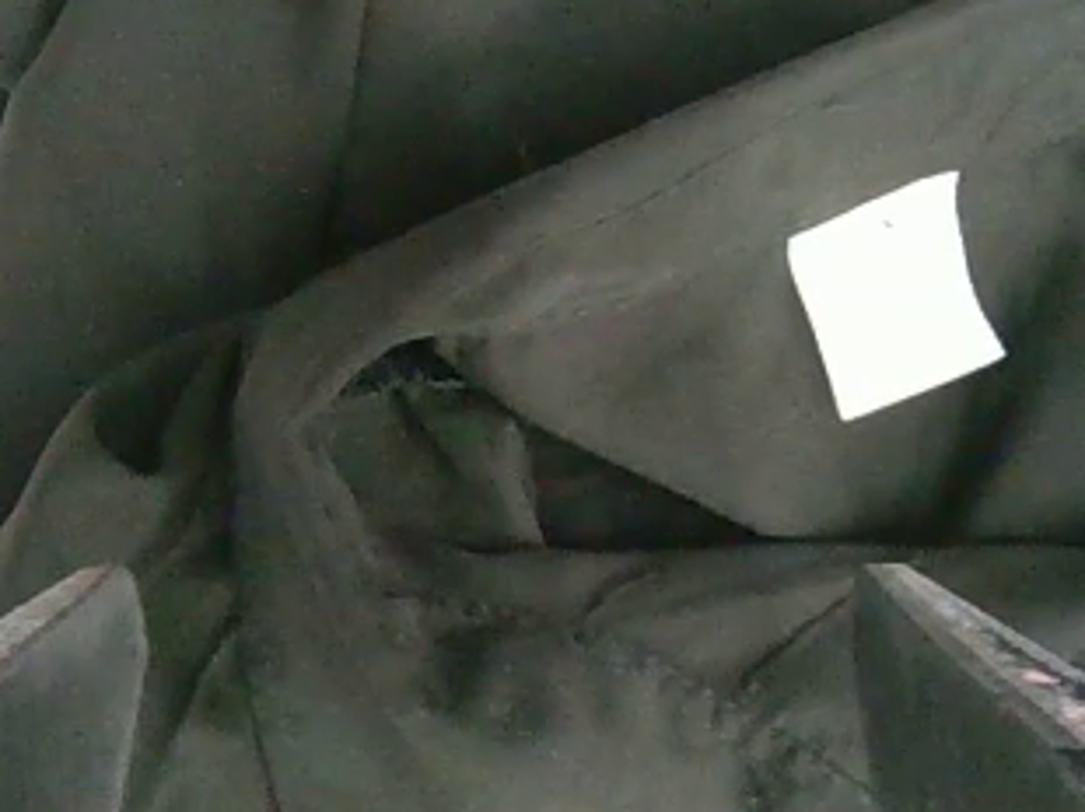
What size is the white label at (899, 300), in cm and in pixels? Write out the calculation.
Real span: about 3.1 cm
Edges: (867, 203), (929, 389)
Span in the image = sqrt((929 - 867)^2 + (389 - 203)^2) = 196 px
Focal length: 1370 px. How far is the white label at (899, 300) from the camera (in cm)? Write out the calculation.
Depth = focal length * real span / span in the image = 1370 * 3.1 / 196 = 21.7 cm
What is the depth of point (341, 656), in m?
0.170
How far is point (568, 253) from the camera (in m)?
0.173
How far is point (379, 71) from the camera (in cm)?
19.7
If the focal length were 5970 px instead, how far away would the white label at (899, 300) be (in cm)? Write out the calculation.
Depth = focal length * real span / span in the image = 5970 * 3.1 / 196 = 94.4 cm
